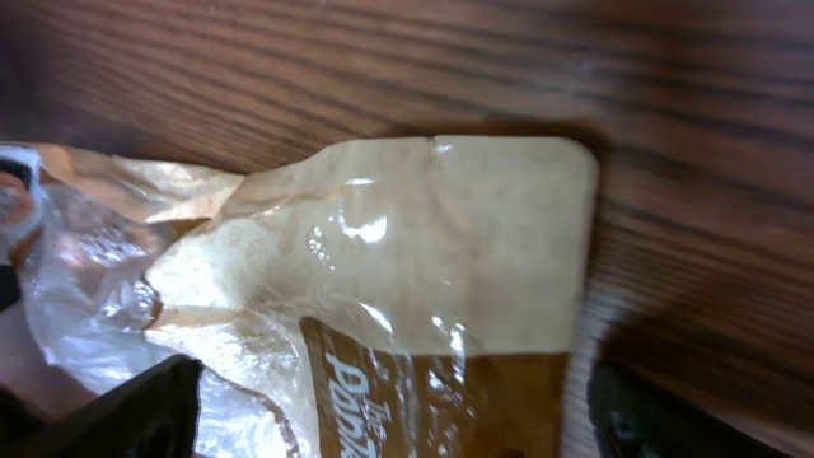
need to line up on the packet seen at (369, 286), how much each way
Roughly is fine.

Correction is 0 in to the left and 1 in up.

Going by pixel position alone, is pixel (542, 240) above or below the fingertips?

In the shot, pixel (542, 240) is above the fingertips.

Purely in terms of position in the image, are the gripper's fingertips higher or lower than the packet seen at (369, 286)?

In the image, the gripper's fingertips appear lower than the packet seen at (369, 286).

